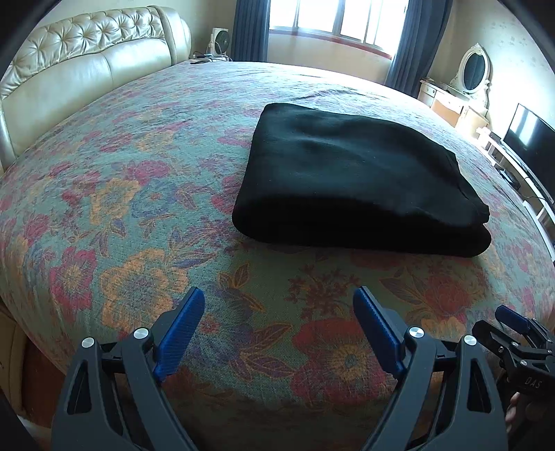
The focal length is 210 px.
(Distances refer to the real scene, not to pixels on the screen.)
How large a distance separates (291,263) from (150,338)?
0.361 ft

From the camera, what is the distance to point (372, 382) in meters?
0.100

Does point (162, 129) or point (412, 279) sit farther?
point (162, 129)

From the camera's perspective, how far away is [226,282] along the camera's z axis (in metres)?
0.139

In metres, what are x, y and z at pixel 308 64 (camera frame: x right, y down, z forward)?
(0.438, -2.368, 2.264)

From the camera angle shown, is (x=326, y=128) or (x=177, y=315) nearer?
(x=177, y=315)

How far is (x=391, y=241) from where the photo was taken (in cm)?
15.6

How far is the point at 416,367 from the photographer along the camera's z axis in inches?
1.91

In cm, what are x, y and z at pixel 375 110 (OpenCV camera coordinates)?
(30.7, -38.1, 53.0)

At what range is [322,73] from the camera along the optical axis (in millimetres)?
985

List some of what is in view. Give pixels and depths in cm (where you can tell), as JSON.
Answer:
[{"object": "mirrored dresser", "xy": [461, 100]}, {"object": "floral bedspread", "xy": [145, 194], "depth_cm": 18.8}, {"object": "tufted cream headboard", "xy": [83, 69]}, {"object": "window", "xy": [332, 20]}]

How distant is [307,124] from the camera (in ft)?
0.744

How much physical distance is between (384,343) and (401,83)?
3.356 m

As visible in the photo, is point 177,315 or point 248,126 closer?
point 177,315

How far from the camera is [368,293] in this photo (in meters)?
0.097

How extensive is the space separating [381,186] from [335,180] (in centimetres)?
4.0

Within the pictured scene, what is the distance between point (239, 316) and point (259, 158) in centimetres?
12.7

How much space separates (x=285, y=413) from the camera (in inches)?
3.50
